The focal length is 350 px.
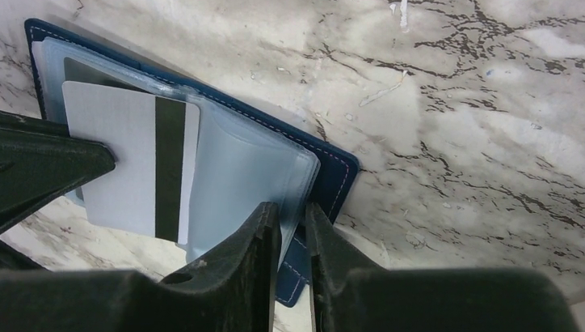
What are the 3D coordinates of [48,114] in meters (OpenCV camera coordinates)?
(-0.114, -0.024, 0.166)

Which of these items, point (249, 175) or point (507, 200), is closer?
point (507, 200)

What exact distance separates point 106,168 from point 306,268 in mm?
103

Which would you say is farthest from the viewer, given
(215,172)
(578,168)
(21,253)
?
(21,253)

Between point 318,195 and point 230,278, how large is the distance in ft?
0.265

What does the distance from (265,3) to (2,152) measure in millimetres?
117

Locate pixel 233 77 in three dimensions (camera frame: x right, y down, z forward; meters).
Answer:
(-0.023, -0.036, 0.142)

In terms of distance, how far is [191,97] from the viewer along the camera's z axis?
0.146 meters

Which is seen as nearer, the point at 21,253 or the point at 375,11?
the point at 375,11

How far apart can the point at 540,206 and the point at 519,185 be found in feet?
0.034

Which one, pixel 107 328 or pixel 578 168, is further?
pixel 578 168

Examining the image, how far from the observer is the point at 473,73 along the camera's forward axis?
10.5 centimetres

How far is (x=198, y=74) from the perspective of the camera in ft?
0.486

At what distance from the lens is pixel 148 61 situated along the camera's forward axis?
15.7 centimetres

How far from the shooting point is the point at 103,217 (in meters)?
0.187

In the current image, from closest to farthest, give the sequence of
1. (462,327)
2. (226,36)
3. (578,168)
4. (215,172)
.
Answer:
(462,327) < (578,168) < (226,36) < (215,172)

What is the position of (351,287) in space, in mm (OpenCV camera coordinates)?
(7, 14, 39)

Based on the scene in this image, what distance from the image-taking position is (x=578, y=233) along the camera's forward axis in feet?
0.374

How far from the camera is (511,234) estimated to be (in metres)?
0.124

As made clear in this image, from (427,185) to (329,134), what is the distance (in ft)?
0.136

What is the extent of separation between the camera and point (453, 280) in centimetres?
3.2

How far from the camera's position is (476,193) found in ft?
0.402

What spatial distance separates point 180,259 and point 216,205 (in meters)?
0.076
